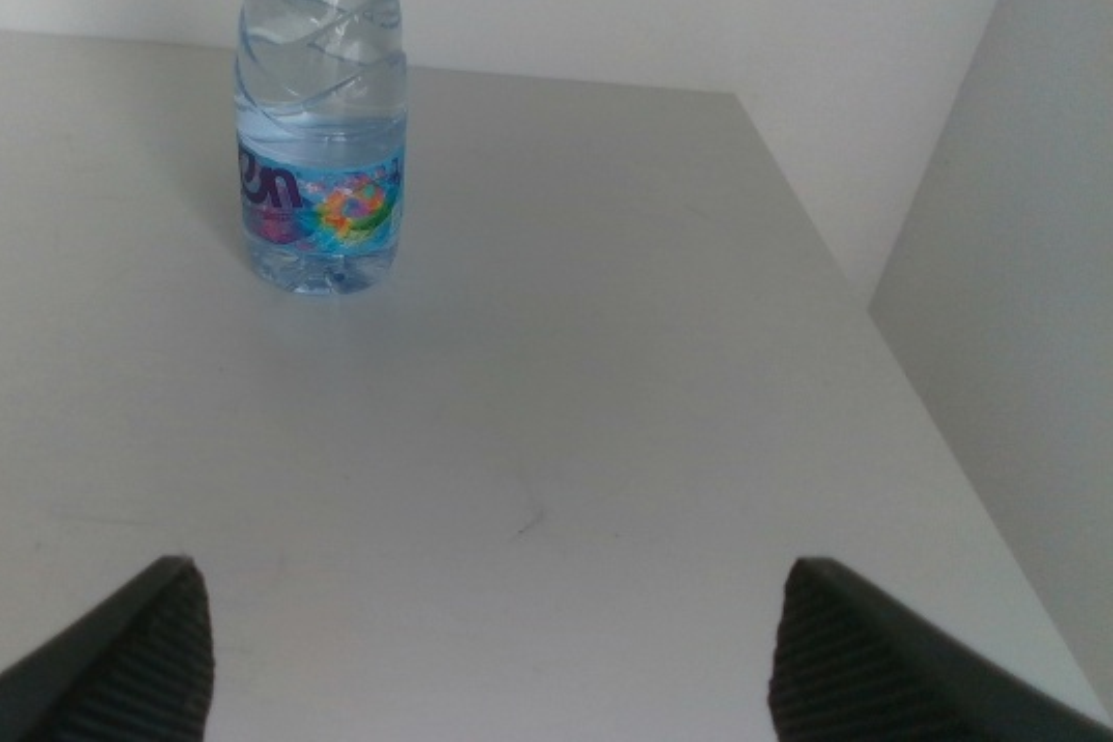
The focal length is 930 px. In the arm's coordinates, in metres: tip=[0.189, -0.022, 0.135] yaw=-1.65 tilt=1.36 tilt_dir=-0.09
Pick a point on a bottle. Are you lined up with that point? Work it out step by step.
Bottle: pixel (322, 164)
Spot straight below the gripper: below the image
Error right in the image ≈ -0.052 m
Error up in the image ≈ 0.244 m
Image right, in the arm's axes = (cos(yaw), sin(yaw)) = (cos(-1.65), sin(-1.65)) = (-0.079, -0.997)
Image up, in the arm's axes = (-sin(yaw), cos(yaw)) = (0.997, -0.079)
Move = error right * image right + error up * image up = -0.052 * (-0.079, -0.997) + 0.244 * (0.997, -0.079) = (0.247, 0.033) m
Target = tip + move = (0.189, -0.022) + (0.247, 0.033) = (0.436, 0.011) m
Length of the move = sqrt(0.247^2 + 0.033^2) = 0.249 m
Lined up (within 0.02 m)? 0.249 >= 0.02, so no
